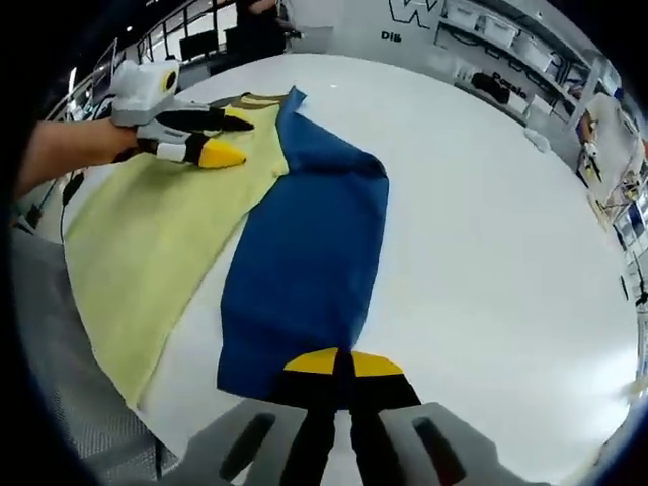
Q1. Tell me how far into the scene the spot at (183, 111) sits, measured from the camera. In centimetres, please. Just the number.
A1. 16.7

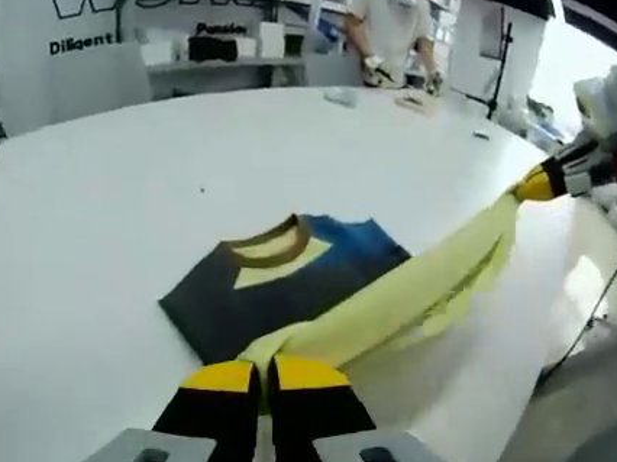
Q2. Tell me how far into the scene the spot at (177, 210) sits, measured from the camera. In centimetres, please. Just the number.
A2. 45.2

